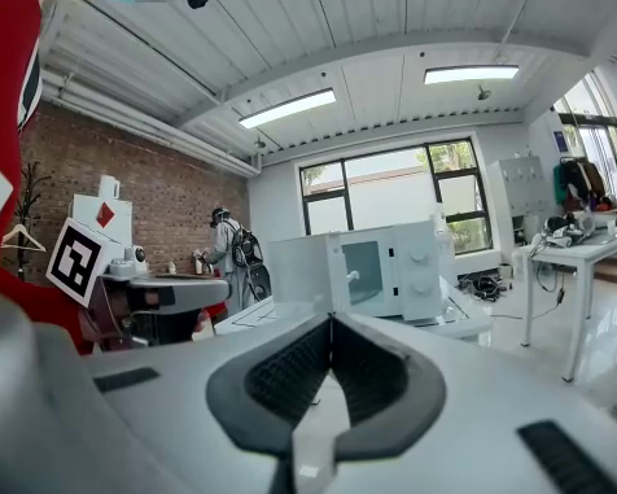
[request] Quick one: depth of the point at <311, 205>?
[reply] About 3.865 metres.
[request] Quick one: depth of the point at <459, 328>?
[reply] About 0.361 metres.
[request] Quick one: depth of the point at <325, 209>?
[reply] About 3.769 metres.
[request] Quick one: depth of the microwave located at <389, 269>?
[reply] About 0.482 metres.
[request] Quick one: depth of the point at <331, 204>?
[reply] About 3.719 metres.
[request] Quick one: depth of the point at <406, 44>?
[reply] About 1.094 metres.
